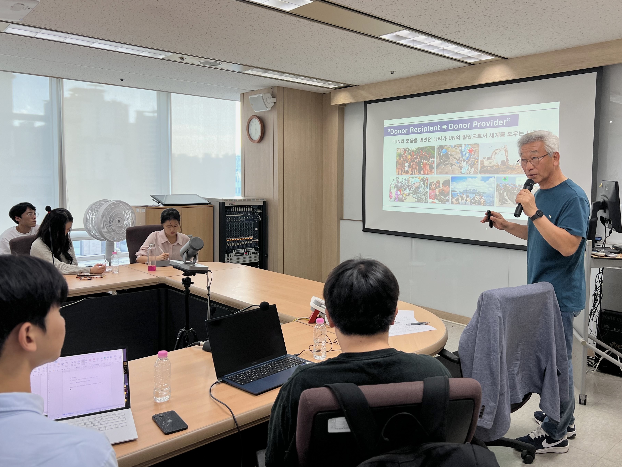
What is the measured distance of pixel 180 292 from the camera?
145 inches

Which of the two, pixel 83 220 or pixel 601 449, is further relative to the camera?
pixel 83 220

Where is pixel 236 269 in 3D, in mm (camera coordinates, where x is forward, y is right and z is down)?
(4179, -652, 316)

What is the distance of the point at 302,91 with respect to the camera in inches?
248

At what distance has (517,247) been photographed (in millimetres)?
4641

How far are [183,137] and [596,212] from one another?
533cm

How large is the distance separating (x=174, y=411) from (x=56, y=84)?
564 centimetres

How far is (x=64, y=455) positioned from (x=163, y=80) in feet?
18.4

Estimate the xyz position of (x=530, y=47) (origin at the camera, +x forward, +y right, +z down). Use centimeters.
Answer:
(411, 189, -160)

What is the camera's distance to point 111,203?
459cm

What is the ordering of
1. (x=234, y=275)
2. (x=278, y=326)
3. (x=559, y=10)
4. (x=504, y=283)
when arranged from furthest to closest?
(x=504, y=283), (x=234, y=275), (x=559, y=10), (x=278, y=326)

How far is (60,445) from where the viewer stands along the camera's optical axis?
2.54ft

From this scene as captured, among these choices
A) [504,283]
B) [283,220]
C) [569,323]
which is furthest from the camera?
[283,220]

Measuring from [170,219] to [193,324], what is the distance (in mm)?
1074

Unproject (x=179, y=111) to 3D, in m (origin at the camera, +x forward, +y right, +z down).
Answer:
(6.82, -1.88, -1.75)

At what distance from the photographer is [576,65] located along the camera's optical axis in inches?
161

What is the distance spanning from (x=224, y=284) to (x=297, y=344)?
4.68 ft

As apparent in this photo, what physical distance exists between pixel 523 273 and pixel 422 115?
80.5 inches

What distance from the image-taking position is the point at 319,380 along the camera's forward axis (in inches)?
44.2

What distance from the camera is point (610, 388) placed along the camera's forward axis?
138 inches

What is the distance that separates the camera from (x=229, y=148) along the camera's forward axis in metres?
7.36

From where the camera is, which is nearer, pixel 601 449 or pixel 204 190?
pixel 601 449

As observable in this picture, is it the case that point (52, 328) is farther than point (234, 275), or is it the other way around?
point (234, 275)
